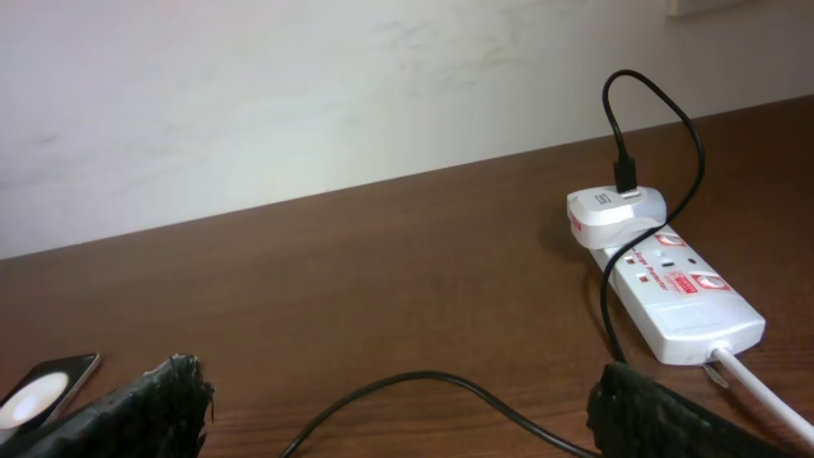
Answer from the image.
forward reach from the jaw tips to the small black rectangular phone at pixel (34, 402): 19.5cm
